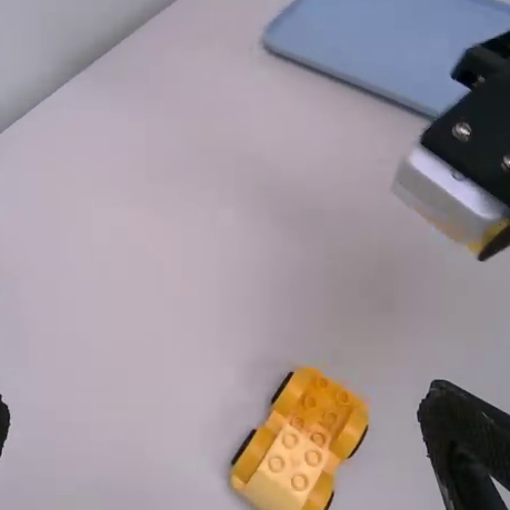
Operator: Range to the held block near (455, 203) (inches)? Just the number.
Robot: 6.2
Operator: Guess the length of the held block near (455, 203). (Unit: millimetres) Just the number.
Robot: 41
